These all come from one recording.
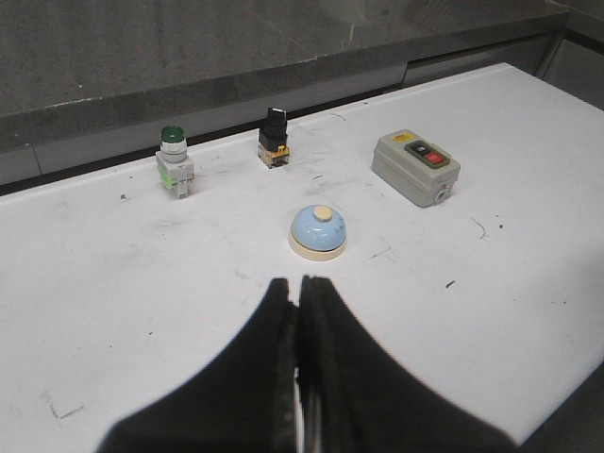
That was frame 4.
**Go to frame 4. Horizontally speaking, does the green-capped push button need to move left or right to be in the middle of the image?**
right

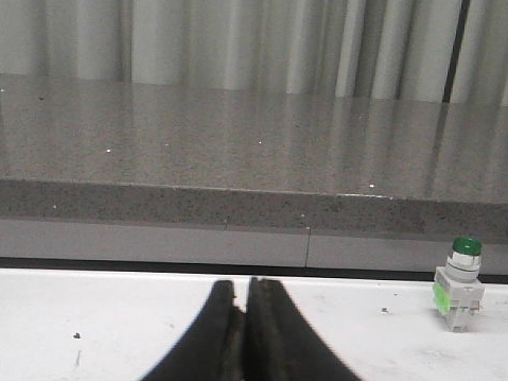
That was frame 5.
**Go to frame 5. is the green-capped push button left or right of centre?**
right

